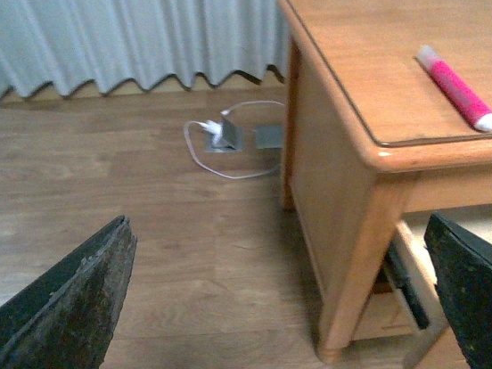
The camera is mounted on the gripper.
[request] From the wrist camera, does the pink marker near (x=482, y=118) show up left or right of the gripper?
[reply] Should be right.
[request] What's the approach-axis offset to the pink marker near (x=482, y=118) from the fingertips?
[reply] 0.182 m from the fingertips.
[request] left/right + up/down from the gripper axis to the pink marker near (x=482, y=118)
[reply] You'd move 0.183 m right and 0.046 m down.
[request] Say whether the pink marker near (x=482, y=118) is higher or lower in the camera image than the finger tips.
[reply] In the camera image, the pink marker near (x=482, y=118) appears higher than the finger tips.
